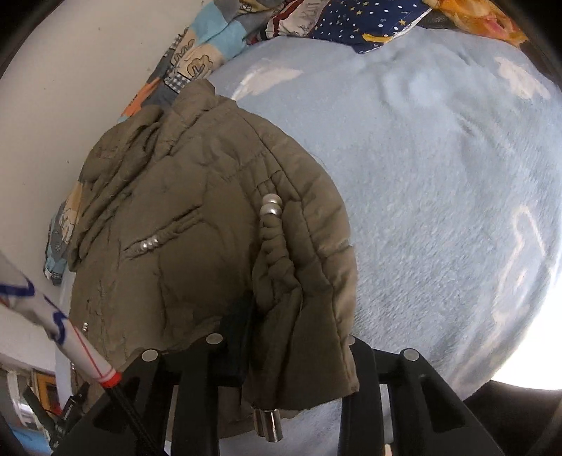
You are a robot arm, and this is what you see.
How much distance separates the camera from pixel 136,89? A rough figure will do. 72 cm
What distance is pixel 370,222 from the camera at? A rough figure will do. 12 cm
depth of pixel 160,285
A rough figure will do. 15 cm
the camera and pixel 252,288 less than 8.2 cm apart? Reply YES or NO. NO
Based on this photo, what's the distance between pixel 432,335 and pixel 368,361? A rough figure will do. 5 cm
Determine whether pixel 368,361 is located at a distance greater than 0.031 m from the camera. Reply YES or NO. YES
